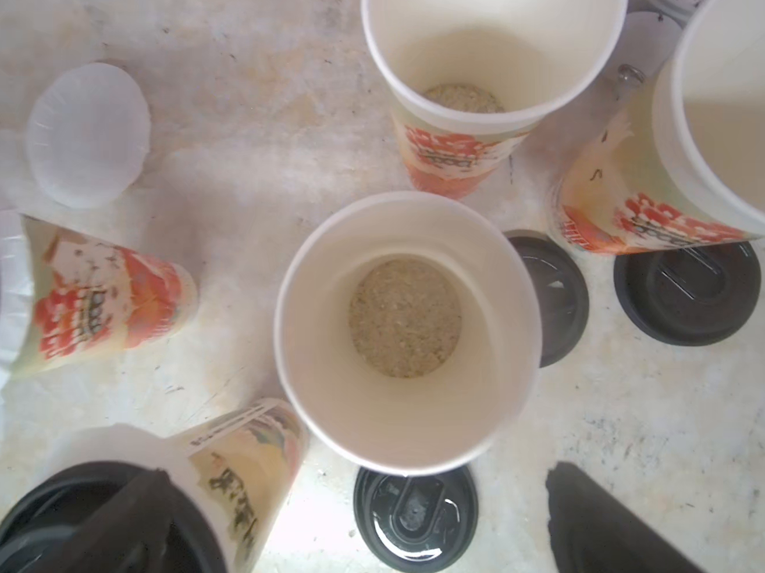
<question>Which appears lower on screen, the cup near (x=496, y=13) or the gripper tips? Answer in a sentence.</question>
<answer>The gripper tips are lower in the picture.</answer>
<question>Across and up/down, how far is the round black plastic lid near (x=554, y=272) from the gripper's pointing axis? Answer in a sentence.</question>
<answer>The gripper should go 13.8 cm to the right and 3.1 cm down.</answer>
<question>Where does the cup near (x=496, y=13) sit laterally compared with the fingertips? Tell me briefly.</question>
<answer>About 6.0 cm to the right.</answer>
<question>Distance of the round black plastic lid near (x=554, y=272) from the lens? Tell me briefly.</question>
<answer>Depth: 27.5 cm.</answer>
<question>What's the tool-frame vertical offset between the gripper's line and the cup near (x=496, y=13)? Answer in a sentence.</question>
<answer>Jog 10.9 cm up.</answer>
